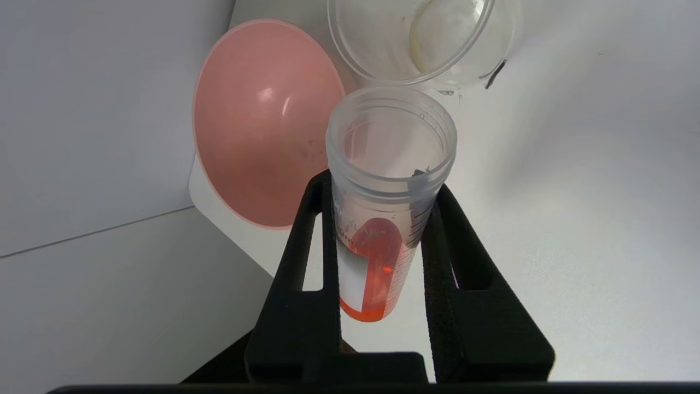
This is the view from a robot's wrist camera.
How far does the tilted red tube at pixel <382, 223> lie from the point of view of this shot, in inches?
Roughly 4.0 in from the viewpoint.
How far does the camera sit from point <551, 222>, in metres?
It's roughly 0.247 m from the lens.
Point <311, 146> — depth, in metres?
0.322 m.
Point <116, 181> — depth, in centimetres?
Approximately 34.2 cm.
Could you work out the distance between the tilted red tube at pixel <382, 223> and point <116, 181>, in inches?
They're about 13.3 in apart.
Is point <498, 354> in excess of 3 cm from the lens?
Yes
